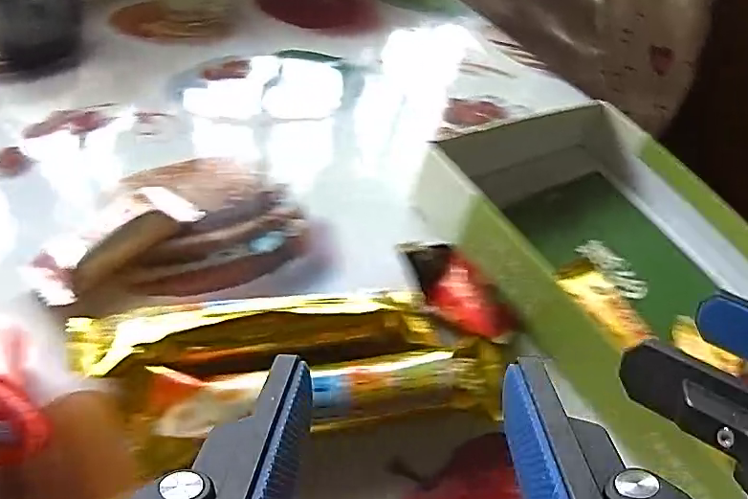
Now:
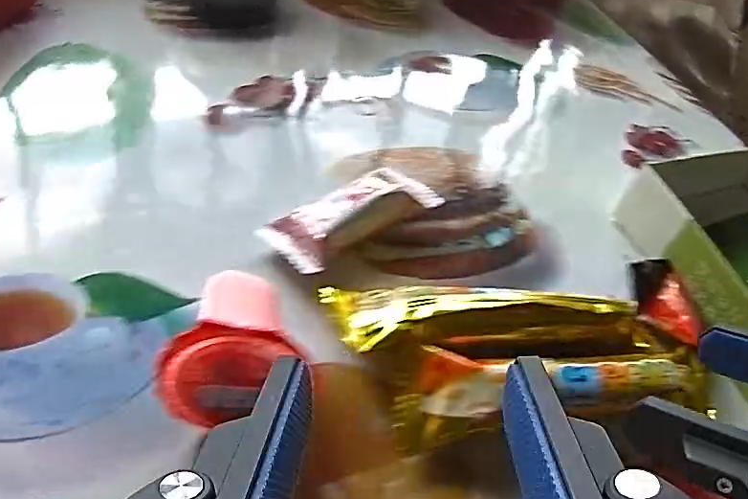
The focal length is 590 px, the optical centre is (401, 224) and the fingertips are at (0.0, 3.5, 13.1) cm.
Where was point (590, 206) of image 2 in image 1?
[383, 194]
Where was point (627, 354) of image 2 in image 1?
[397, 354]
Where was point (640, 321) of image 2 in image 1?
[425, 313]
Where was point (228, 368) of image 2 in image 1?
out of view
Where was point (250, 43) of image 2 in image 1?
[50, 79]
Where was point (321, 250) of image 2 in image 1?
[74, 281]
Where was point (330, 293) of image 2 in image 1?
[78, 323]
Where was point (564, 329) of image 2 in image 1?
[318, 335]
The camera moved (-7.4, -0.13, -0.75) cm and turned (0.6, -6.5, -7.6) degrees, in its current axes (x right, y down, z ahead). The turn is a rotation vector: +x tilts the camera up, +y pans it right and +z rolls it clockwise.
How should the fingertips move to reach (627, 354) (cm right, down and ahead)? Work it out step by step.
Match in image 1: (397, 354)
Lens distortion: too large to triangulate
Estimated depth ≈ 22.1 cm
Right of the camera ≈ 9.1 cm
Down from the camera ≈ 5.3 cm
Offset = (right, down, depth) - fingertips = (9.1, 5.3, 22.1) - (0.0, 3.5, 13.1) = (9.1, 1.8, 9.0) cm
Is that point where the fingertips would close? no
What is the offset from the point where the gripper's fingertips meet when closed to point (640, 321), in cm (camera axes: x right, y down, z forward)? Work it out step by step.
Match in image 1: (425, 313)
Lens distortion: too large to triangulate
Estimated depth ≈ 23.8 cm
Right of the camera ≈ 10.3 cm
Down from the camera ≈ 4.2 cm
Offset = (right, down, depth) - fingertips = (10.3, 4.2, 23.8) - (0.0, 3.5, 13.1) = (10.3, 0.7, 10.7) cm
Is that point where the fingertips would close? no
